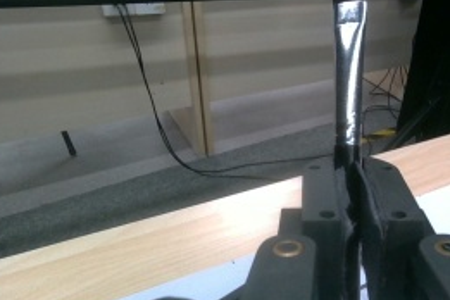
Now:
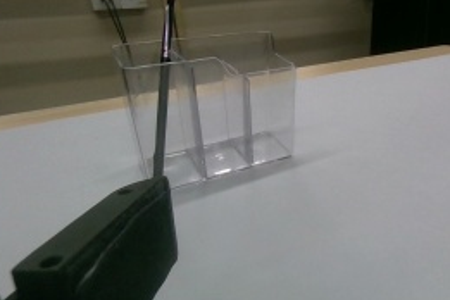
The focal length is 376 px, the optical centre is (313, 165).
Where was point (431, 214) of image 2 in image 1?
out of view
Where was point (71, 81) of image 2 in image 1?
[76, 94]
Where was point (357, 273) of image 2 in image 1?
out of view
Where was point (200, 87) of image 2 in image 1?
out of view
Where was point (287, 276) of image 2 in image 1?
out of view
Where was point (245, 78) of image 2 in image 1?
out of view
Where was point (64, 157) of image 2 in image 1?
out of view
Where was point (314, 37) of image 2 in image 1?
hidden
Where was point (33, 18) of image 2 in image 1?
[34, 23]
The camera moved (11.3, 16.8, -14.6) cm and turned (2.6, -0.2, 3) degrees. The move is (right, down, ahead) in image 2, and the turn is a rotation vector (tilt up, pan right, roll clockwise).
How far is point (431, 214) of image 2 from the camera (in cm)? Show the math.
In image 1: out of view, so can't triangulate
Depth by eye ≈ 28.5 cm
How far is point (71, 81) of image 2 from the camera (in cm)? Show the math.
In image 1: (76, 94)
Lens distortion: small
Corrected for the turn = (76, 94) rotated by (-2.6, 0.2, -3) degrees = (77, 124)
Shift in y = 124 - 81 = 43 px
Pixels from centre = 124 - 165 = -41 px
Depth = (focal length × move down - pixels from centre × move ahead) / shift = (376 × 16.8 - (-41) × (-14.6)) / 43 = (6316.8 - 598.6) / 43 = 5718.2 / 43 = 133.0 cm
